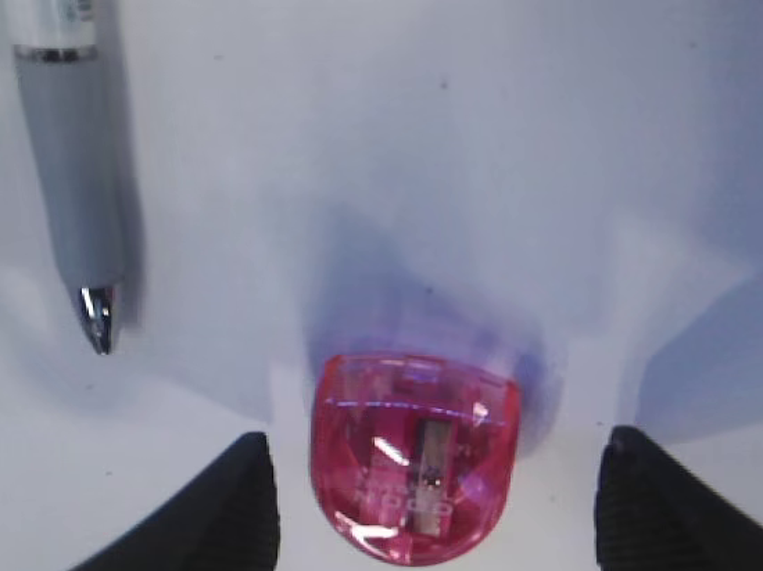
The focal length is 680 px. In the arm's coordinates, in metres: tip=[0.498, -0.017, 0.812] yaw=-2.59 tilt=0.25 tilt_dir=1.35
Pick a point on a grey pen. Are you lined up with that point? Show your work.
Grey pen: at (52, 31)
Going straight down, the gripper lands at: (431, 448)
Offset right in the image ≈ -0.060 m
Offset up in the image ≈ 0.064 m
Image right, in the arm's axes = (cos(yaw), sin(yaw)) = (cos(-2.59), sin(-2.59)) = (-0.852, -0.524)
Image up, in the arm's axes = (-sin(yaw), cos(yaw)) = (0.524, -0.852)
Move = offset right * image right + offset up * image up = -0.060 * (-0.852, -0.524) + 0.064 * (0.524, -0.852) = (0.085, -0.023) m
Goal = tip + move = (0.498, -0.017) + (0.085, -0.023) = (0.583, -0.040) m
Length of the move = sqrt(0.085^2 + (-0.023)^2) = 0.088 m
Lined up (within 0.02 m)? 0.088 >= 0.02, so no
